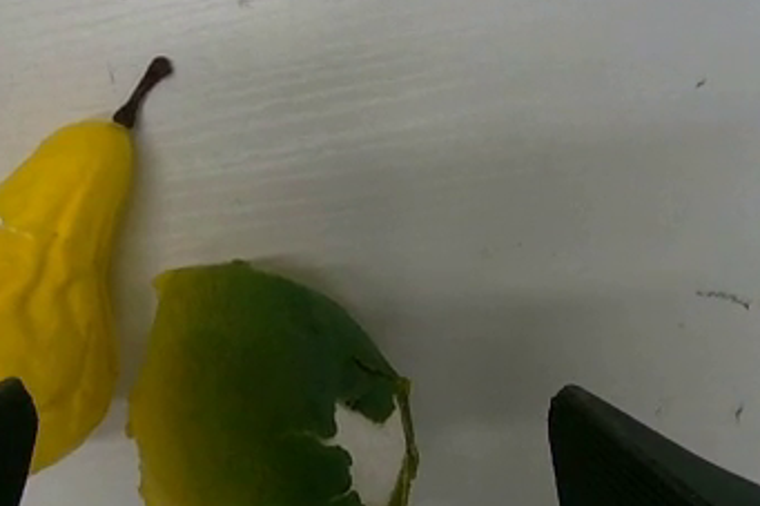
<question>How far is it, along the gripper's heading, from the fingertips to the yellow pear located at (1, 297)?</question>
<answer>39 mm</answer>
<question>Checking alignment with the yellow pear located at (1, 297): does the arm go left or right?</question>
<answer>left</answer>
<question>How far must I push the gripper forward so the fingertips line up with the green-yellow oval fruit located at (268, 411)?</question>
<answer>18 mm</answer>
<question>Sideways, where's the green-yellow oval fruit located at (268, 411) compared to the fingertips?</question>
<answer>left 6 mm</answer>
